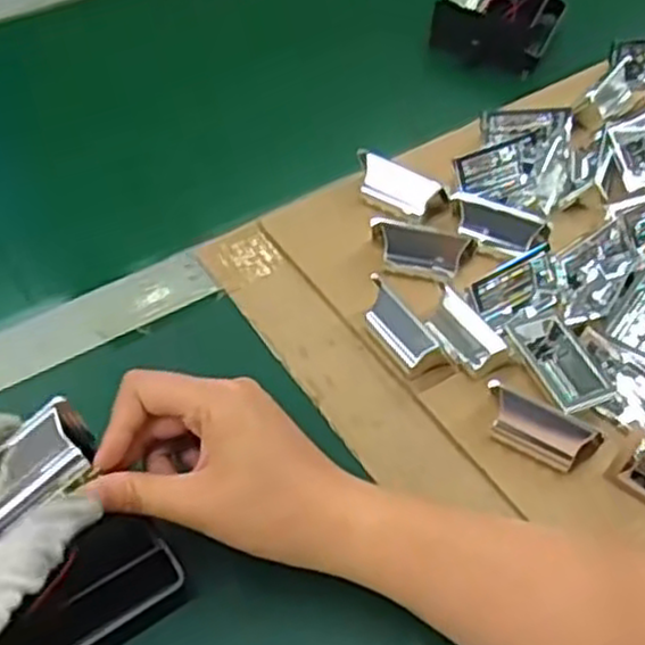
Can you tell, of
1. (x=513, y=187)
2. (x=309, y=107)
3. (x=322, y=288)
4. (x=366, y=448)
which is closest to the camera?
(x=366, y=448)

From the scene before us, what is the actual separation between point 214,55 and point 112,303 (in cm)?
54.3

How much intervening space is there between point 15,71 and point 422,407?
2.418 ft

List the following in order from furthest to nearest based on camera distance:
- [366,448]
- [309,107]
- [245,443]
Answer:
[309,107]
[366,448]
[245,443]

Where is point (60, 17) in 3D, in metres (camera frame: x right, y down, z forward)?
(-0.289, -0.337, 0.961)

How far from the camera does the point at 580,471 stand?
43.9 cm

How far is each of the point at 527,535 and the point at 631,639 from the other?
6.0 cm

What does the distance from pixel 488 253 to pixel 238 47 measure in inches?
21.33

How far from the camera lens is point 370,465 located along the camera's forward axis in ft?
1.458

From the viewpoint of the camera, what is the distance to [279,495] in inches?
14.01

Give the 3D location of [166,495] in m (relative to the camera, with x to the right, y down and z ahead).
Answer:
(-0.068, 0.075, 0.362)

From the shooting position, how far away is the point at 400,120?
3.144 feet

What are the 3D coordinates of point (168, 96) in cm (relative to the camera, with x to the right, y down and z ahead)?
(-17.7, -26.2, 99.5)

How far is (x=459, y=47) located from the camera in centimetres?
68.8

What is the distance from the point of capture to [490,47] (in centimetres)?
67.5

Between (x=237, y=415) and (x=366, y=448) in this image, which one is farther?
(x=366, y=448)

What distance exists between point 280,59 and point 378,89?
116 millimetres

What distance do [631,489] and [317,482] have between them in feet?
0.608

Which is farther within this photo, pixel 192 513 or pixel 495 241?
pixel 495 241

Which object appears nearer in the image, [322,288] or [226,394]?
[226,394]

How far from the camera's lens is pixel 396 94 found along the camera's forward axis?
947 mm

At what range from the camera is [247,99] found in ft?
3.238

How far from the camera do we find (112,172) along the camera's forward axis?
3.409 feet
